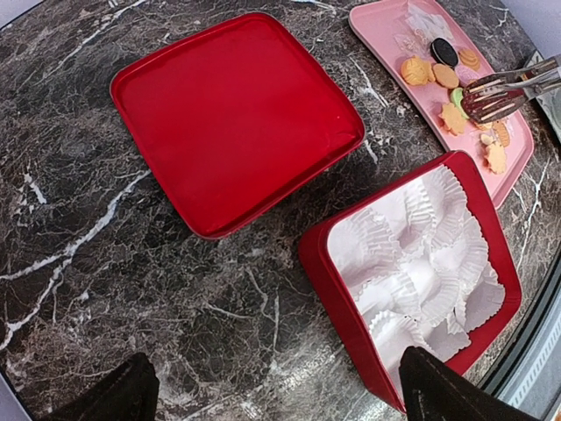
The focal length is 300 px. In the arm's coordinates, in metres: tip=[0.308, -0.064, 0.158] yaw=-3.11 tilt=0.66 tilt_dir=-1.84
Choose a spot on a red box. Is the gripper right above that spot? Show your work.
Red box: at (326, 280)
Going straight down, the gripper lands at: (238, 316)
Offset right in the picture ≈ 0.060 m
Offset up in the picture ≈ 0.028 m
Picture right, in the arm's axes = (cos(yaw), sin(yaw)) = (cos(-3.11), sin(-3.11)) = (-1.000, -0.032)
Picture up, in the arm's axes = (-sin(yaw), cos(yaw)) = (0.032, -1.000)
Move = offset right × picture right + offset up × picture up = 0.060 × (-1.000, -0.032) + 0.028 × (0.032, -1.000) = (-0.059, -0.030) m
Target = tip + move = (0.308, -0.064) + (-0.059, -0.030) = (0.249, -0.094) m
Distance to move = √((-0.059)² + (-0.030)²) = 0.066 m
Lined up (within 0.02 m)? 0.066 ≥ 0.02, so no
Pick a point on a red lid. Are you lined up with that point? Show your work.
Red lid: at (234, 116)
Going straight down, the gripper lands at: (238, 316)
Offset right in the picture ≈ -0.006 m
Offset up in the picture ≈ 0.171 m
Picture right, in the arm's axes = (cos(yaw), sin(yaw)) = (cos(-3.11), sin(-3.11)) = (-1.000, -0.032)
Picture up, in the arm's axes = (-sin(yaw), cos(yaw)) = (0.032, -1.000)
Move = offset right × picture right + offset up × picture up = -0.006 × (-1.000, -0.032) + 0.171 × (0.032, -1.000) = (0.011, -0.171) m
Target = tip + move = (0.308, -0.064) + (0.011, -0.171) = (0.319, -0.235) m
Distance to move = √(0.011² + (-0.171)²) = 0.171 m
Lined up (within 0.02 m)? 0.171 ≥ 0.02, so no
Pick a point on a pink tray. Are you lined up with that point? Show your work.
Pink tray: at (377, 21)
Going straight down, the gripper lands at: (238, 316)
Offset right in the picture ≈ 0.170 m
Offset up in the picture ≈ 0.339 m
Picture right, in the arm's axes = (cos(yaw), sin(yaw)) = (cos(-3.11), sin(-3.11)) = (-1.000, -0.032)
Picture up, in the arm's axes = (-sin(yaw), cos(yaw)) = (0.032, -1.000)
Move = offset right × picture right + offset up × picture up = 0.170 × (-1.000, -0.032) + 0.339 × (0.032, -1.000) = (-0.159, -0.344) m
Target = tip + move = (0.308, -0.064) + (-0.159, -0.344) = (0.149, -0.408) m
Distance to move = √((-0.159)² + (-0.344)²) = 0.379 m
Lined up (within 0.02 m)? 0.379 ≥ 0.02, so no
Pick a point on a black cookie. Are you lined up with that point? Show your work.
Black cookie: at (443, 52)
Going straight down, the gripper lands at: (238, 316)
Offset right in the picture ≈ 0.266 m
Offset up in the picture ≈ 0.309 m
Picture right, in the arm's axes = (cos(yaw), sin(yaw)) = (cos(-3.11), sin(-3.11)) = (-1.000, -0.032)
Picture up, in the arm's axes = (-sin(yaw), cos(yaw)) = (0.032, -1.000)
Move = offset right × picture right + offset up × picture up = 0.266 × (-1.000, -0.032) + 0.309 × (0.032, -1.000) = (-0.256, -0.318) m
Target = tip + move = (0.308, -0.064) + (-0.256, -0.318) = (0.052, -0.382) m
Distance to move = √((-0.256)² + (-0.318)²) = 0.408 m
Lined up (within 0.02 m)? 0.408 ≥ 0.02, so no
